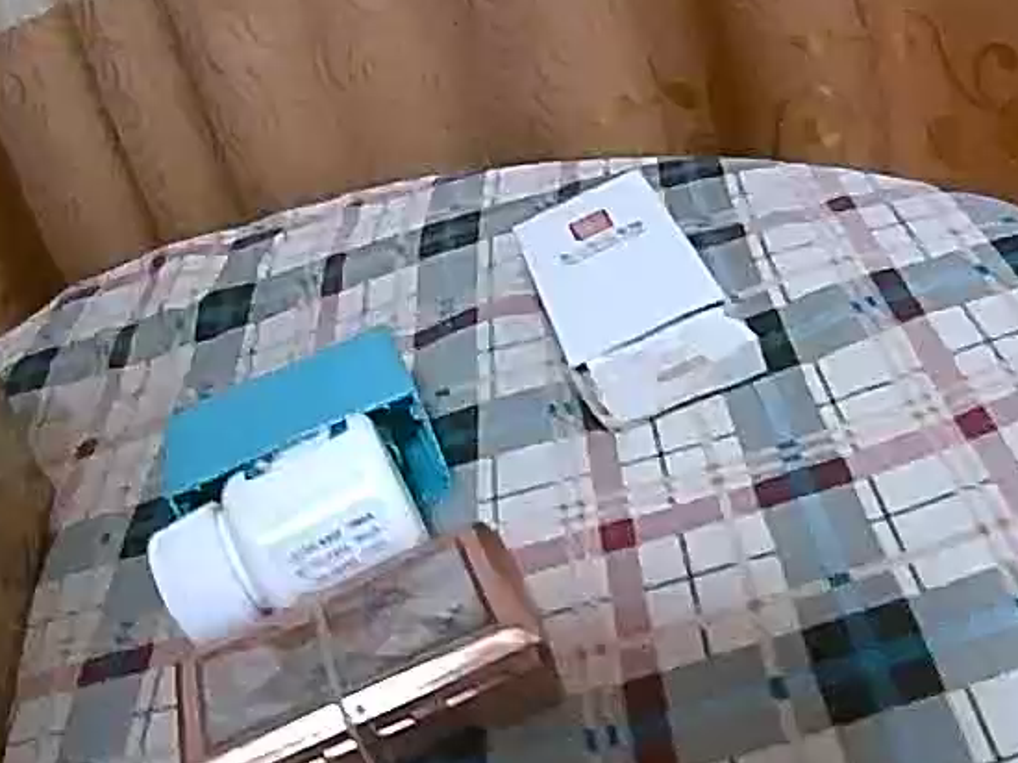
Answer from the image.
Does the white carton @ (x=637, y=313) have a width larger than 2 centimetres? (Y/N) Y.
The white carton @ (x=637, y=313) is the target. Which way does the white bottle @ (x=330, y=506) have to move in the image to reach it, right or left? Right.
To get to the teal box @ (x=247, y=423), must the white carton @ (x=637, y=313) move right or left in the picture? Left.
